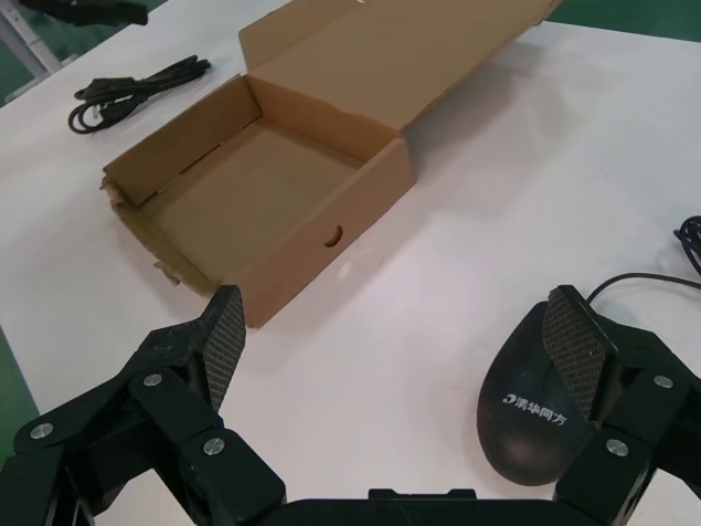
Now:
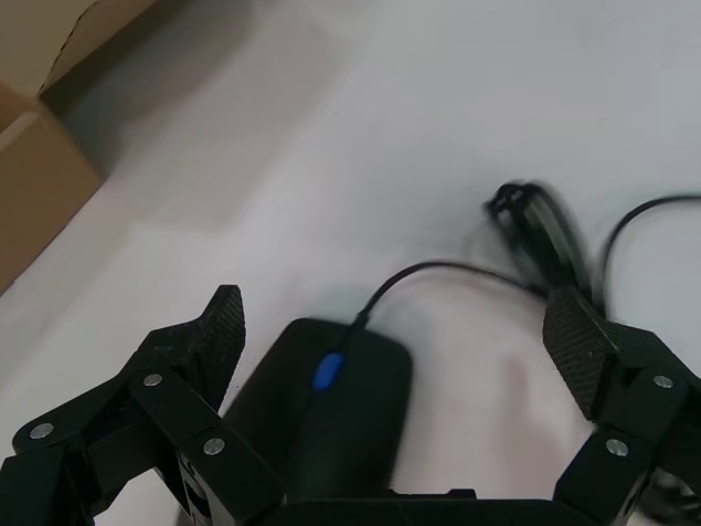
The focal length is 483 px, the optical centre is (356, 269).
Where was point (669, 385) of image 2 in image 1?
on the gripper
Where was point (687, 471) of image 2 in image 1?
on the gripper
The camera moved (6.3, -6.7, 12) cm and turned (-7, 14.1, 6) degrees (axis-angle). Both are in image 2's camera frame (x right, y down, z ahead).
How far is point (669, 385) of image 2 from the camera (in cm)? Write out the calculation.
Match in image 1: it moves with the camera, so can't triangulate
Estimated depth ≈ 9.6 cm
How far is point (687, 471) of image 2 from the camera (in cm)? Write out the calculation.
Match in image 1: it moves with the camera, so can't triangulate
Estimated depth ≈ 9.6 cm
